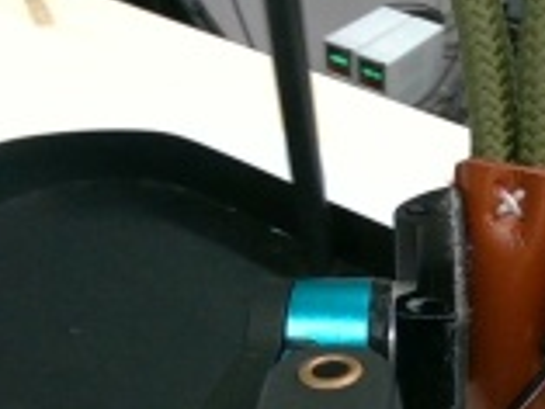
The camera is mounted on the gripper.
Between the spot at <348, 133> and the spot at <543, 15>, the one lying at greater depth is the spot at <348, 133>.
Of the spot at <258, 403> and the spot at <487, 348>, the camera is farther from the spot at <487, 348>.
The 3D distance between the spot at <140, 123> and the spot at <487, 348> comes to thirty-five centimetres.
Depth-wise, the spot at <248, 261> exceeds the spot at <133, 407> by five centimetres.
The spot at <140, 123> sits forty-two centimetres from the camera.
